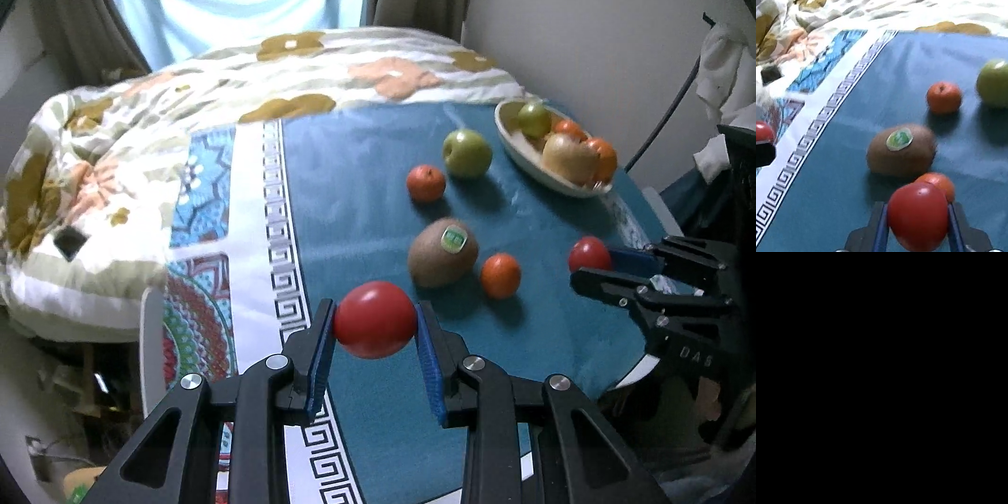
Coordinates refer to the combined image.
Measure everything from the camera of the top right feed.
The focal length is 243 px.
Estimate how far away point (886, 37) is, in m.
0.39
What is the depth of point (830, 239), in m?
0.20
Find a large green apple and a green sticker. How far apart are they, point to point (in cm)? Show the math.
Large green apple: pixel (1001, 85), depth ≈ 22.4 cm
Green sticker: pixel (900, 139), depth ≈ 20.6 cm
Difference across the image ≈ 11.2 cm
Depth difference = 22.4 - 20.6 = 1.8 cm
Total distance = sqrt(difference across the image^2 + depth difference^2) = sqrt(11.2^2 + 1.8^2) = 11.3 cm
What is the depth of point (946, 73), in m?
0.30
